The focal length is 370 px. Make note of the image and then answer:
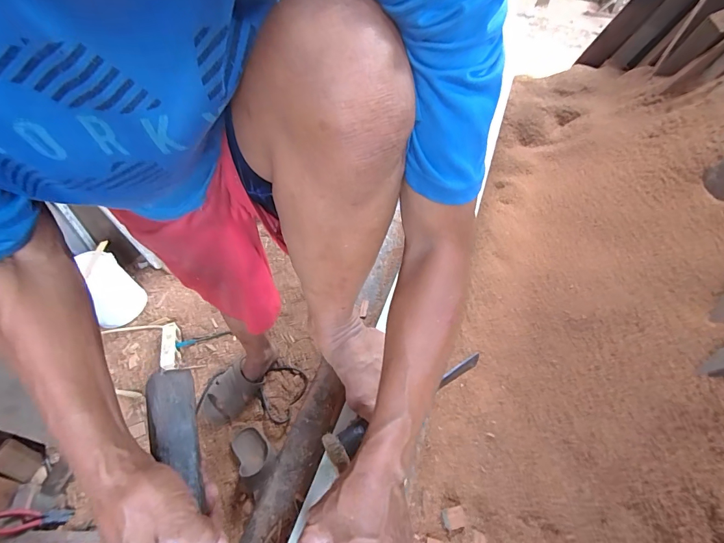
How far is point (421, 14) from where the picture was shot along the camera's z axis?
20.3 centimetres

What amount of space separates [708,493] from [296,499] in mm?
611

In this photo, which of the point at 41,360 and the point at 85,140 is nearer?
the point at 85,140

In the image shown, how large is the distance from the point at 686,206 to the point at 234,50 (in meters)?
1.084

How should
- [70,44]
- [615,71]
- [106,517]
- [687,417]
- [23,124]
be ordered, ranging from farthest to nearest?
[615,71]
[687,417]
[106,517]
[23,124]
[70,44]

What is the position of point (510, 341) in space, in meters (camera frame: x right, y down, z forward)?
(0.346, 0.163, 0.860)

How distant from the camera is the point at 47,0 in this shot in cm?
17.1

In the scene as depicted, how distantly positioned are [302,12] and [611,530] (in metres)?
0.814

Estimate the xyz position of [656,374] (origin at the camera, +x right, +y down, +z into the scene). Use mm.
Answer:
(545, 190, 683)

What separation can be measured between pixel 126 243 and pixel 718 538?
1636mm

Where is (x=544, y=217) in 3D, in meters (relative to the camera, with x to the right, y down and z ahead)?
(0.549, -0.163, 1.110)

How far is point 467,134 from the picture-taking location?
264mm

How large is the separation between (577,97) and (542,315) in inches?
43.51

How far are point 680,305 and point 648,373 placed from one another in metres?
0.180

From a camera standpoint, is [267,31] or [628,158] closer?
[267,31]

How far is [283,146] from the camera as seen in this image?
0.826 feet

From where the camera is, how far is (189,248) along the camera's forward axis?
0.582 metres

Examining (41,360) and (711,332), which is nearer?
(41,360)

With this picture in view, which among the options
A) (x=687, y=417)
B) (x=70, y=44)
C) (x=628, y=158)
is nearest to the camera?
(x=70, y=44)

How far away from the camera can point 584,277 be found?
0.885 meters

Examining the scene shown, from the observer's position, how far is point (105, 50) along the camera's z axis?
19.4cm

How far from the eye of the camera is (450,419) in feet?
2.434

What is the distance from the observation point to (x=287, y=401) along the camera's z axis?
3.697ft
